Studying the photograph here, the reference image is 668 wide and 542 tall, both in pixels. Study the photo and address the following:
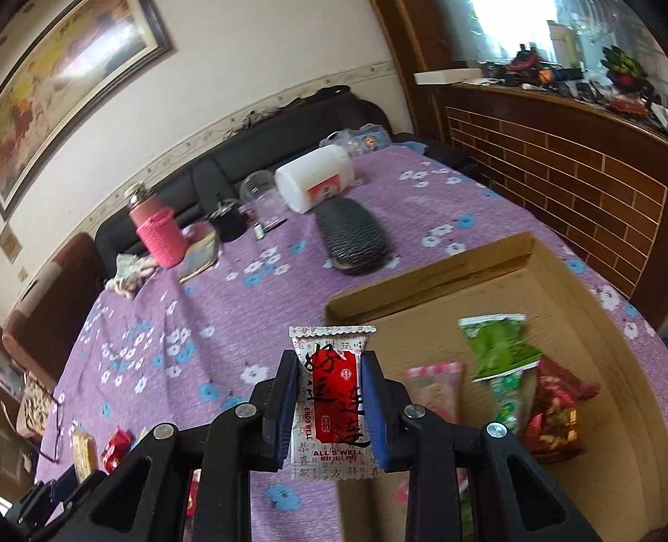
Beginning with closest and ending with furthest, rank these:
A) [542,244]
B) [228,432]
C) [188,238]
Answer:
1. [228,432]
2. [542,244]
3. [188,238]

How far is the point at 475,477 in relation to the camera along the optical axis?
52 mm

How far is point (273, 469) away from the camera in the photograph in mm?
60

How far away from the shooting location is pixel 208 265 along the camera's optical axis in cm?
43.1

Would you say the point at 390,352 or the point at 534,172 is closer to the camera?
the point at 390,352

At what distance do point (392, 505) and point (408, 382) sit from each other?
91 mm

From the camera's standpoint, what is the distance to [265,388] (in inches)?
3.52

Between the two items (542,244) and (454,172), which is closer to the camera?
(542,244)

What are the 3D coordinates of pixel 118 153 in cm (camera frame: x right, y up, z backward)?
(-130.1, 74.7, -118.6)

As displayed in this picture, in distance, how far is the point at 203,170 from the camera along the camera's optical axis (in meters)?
1.255

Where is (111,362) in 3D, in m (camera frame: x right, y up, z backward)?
(-0.360, -0.143, -0.318)

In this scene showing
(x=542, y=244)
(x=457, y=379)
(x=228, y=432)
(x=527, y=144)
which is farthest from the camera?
(x=527, y=144)

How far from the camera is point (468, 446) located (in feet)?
0.197

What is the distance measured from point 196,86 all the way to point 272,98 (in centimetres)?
45.4

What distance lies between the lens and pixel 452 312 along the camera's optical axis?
0.721 feet

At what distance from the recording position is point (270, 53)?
46.07 inches

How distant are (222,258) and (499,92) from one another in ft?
3.109

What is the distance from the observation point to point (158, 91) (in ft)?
3.559

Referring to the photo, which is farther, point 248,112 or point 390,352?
point 248,112

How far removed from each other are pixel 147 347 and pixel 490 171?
1.180 m

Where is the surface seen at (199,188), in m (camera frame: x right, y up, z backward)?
(-0.692, 0.439, -1.263)

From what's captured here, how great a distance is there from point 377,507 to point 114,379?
1.289 ft

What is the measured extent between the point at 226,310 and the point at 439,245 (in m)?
0.264
